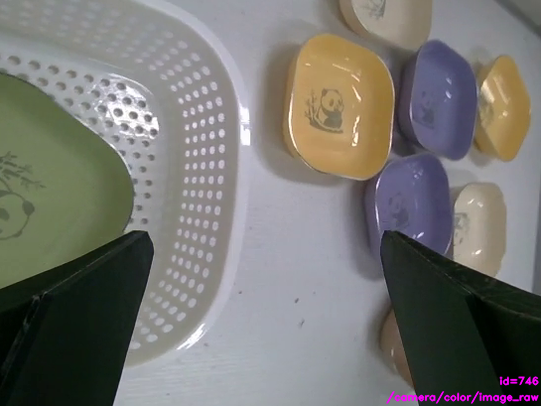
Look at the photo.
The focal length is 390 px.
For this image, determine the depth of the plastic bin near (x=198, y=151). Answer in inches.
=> 12 inches.
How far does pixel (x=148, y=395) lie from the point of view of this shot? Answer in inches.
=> 13 inches.
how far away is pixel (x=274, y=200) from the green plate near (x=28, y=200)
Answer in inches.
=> 8 inches.
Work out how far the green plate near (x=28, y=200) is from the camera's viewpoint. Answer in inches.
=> 11 inches.
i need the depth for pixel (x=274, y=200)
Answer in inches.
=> 16 inches.
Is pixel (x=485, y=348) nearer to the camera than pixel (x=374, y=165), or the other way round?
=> Pixel (x=485, y=348).
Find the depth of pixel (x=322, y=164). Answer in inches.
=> 16 inches.
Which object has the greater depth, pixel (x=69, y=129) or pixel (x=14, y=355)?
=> Pixel (x=69, y=129).
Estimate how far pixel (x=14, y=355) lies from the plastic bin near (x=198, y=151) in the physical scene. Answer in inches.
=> 9 inches.
